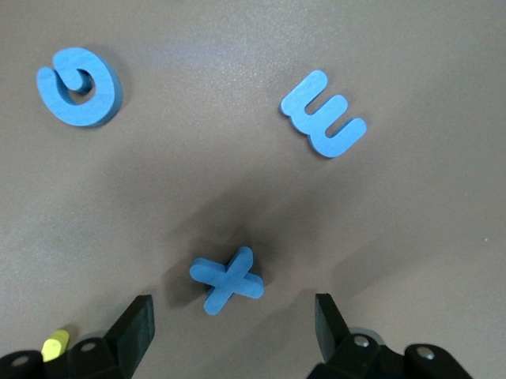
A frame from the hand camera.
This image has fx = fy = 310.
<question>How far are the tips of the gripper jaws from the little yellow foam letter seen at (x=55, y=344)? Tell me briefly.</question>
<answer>92 mm away.</answer>
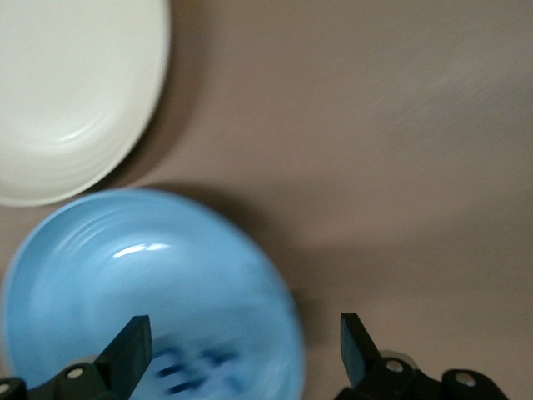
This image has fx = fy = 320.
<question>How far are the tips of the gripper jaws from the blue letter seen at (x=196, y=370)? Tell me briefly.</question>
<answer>91 mm away.</answer>
